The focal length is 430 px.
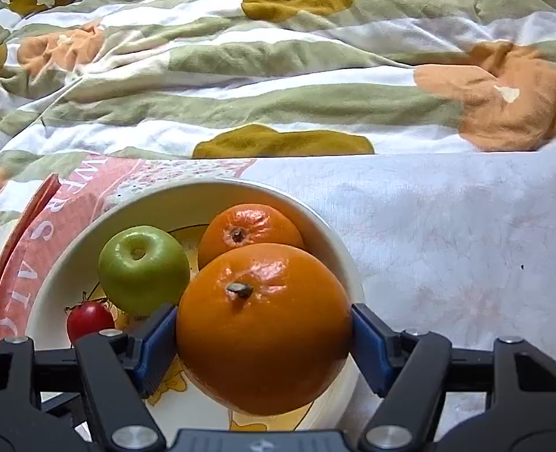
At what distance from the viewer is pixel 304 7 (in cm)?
75.3

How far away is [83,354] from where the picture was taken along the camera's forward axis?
86 millimetres

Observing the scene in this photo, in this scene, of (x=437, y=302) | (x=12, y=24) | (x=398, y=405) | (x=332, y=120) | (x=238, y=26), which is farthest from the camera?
(x=12, y=24)

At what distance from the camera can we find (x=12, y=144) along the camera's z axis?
2.451 feet

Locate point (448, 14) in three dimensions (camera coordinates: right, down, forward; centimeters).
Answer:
(29.6, -35.7, 63.6)

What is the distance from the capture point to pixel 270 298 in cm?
11.8

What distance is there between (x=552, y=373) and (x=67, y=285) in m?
0.268

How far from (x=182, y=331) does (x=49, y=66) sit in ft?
3.067

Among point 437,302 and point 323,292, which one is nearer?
point 323,292

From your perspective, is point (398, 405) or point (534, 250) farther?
point (534, 250)

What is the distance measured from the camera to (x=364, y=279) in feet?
0.823

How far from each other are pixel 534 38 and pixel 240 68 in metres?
0.516

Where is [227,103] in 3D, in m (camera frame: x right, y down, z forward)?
(-0.080, -0.197, 0.674)

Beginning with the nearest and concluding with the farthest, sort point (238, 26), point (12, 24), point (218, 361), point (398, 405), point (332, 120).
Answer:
point (398, 405) < point (218, 361) < point (332, 120) < point (238, 26) < point (12, 24)

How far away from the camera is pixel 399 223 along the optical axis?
10.57 inches

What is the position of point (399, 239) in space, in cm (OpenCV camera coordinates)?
(7.6, 0.8, 26.2)

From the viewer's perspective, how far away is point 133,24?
2.787 feet

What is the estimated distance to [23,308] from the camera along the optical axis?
0.281m

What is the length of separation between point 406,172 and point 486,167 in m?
0.061

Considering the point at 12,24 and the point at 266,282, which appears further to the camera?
the point at 12,24

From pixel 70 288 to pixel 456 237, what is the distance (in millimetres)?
249

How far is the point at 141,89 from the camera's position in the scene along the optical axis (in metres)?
0.731

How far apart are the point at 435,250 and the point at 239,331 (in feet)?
0.571
